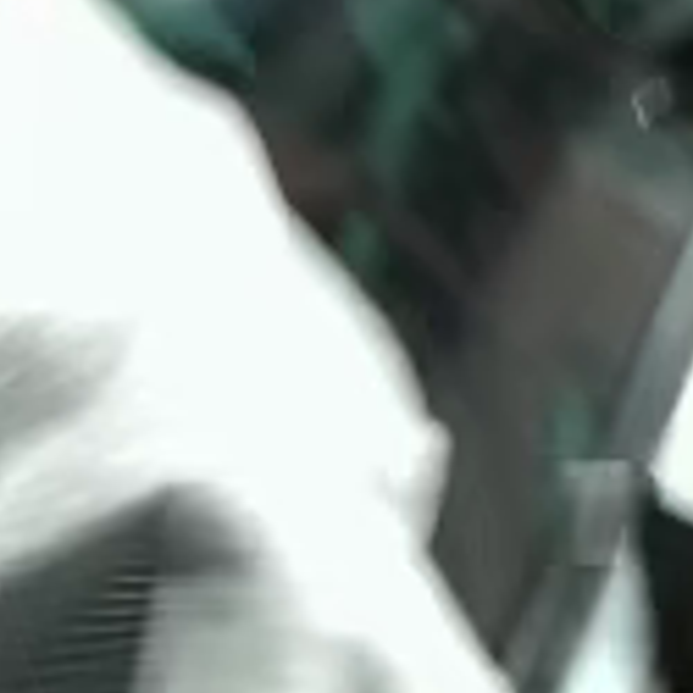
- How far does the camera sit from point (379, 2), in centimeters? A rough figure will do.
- approximately 75 cm
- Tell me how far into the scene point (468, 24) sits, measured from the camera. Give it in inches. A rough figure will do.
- approximately 31 in
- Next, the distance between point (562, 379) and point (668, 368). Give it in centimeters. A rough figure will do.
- approximately 8 cm
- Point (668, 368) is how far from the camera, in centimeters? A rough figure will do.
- approximately 76 cm
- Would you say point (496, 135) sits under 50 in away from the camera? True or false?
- true
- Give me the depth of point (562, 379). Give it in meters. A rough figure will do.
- approximately 0.72 m
